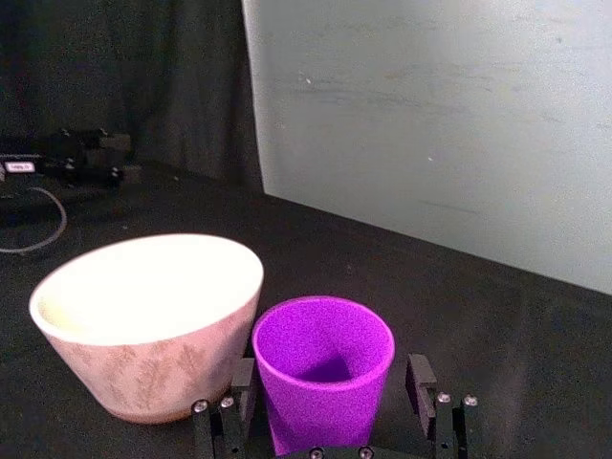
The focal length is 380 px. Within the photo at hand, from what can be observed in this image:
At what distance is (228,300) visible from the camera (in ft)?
0.942

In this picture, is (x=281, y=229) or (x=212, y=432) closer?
(x=212, y=432)

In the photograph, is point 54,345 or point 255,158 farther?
point 255,158

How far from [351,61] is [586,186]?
492 millimetres

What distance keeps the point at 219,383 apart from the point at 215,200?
16.85 inches

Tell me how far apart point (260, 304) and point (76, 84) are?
0.717 metres

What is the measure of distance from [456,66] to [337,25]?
27.7 cm

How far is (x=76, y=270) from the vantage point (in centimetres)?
24.8

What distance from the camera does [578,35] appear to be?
54.1 centimetres

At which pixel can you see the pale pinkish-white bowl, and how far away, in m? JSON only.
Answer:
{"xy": [144, 320], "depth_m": 0.286}

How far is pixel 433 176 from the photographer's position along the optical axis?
74.3cm

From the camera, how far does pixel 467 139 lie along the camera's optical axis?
681 millimetres

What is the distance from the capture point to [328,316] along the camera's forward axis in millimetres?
206

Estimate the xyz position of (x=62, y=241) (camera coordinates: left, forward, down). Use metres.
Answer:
(0.304, 0.468, 0.014)

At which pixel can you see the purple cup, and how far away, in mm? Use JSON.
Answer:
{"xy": [324, 367], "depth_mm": 216}

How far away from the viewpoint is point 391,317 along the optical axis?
0.329 metres

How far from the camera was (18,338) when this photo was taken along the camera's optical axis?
0.301 meters

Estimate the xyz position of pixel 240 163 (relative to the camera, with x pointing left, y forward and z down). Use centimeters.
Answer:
(16.4, 95.2, -16.9)
